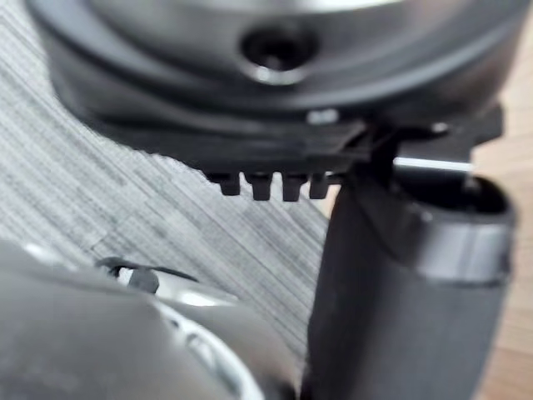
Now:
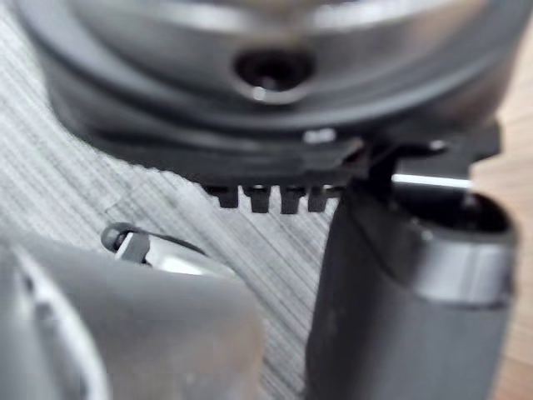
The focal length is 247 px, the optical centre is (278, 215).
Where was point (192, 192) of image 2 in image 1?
[180, 221]
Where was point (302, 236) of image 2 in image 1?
[291, 252]
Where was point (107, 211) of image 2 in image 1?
[93, 247]
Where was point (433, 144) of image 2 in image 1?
moved
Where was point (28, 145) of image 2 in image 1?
[3, 186]
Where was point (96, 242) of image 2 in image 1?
hidden
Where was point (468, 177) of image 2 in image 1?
moved
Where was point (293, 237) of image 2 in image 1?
[282, 255]
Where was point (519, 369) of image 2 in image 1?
[495, 352]
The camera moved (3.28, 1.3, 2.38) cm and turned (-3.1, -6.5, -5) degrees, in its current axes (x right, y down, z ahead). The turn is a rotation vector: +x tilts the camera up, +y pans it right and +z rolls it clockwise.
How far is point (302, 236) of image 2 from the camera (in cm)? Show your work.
Same point in image 1: (291, 252)
Lens distortion: small
Corrected for the turn = (291, 252) rotated by (3.1, 6.5, 5) degrees = (316, 241)
Disparity in x = 316 - 302 = 14 px
Pixels from centre = 316 - 278 = 38 px
Depth = (focal length × move right - pixels from centre × move ahead) / disparity = (247 × 3.28 - 38 × 2.38) / 14 = (810.16 - 90.44) / 14 = 719.72 / 14 = 51.4 cm
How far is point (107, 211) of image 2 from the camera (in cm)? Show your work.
Same point in image 1: (93, 247)
Lens distortion: small
Corrected for the turn = (93, 247) rotated by (3.1, 6.5, 5) degrees = (133, 218)
Disparity in x = 133 - 107 = 26 px
Pixels from centre = 133 - 278 = -145 px
Depth = (focal length × move right - pixels from centre × move ahead) / disparity = (247 × 3.28 - (-145) × 2.38) / 26 = (810.16 - (-345.1)) / 26 = 1155.26 / 26 = 44.4 cm
